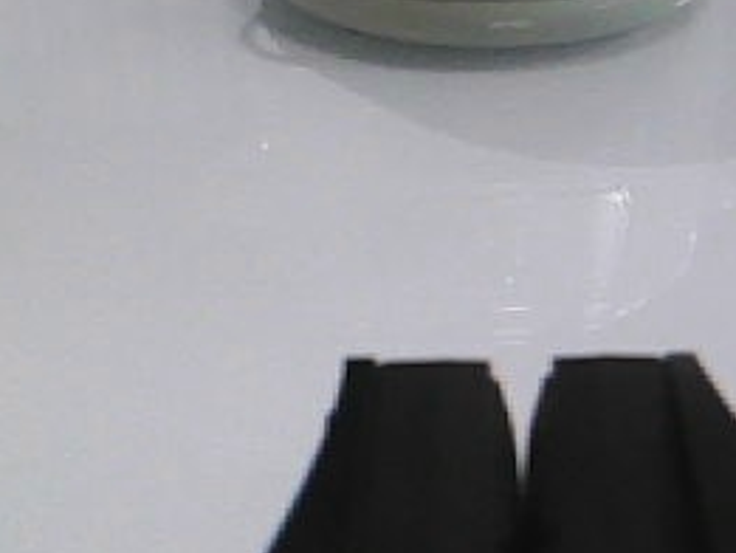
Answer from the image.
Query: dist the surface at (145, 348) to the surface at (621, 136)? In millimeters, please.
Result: around 216 millimeters
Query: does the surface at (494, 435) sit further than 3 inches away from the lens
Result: yes
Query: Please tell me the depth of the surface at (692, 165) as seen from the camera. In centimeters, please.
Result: around 53.2 centimeters
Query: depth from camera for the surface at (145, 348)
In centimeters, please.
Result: around 44.5 centimeters
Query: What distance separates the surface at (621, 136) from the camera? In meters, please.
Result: around 0.554 meters
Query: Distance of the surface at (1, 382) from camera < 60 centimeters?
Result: yes
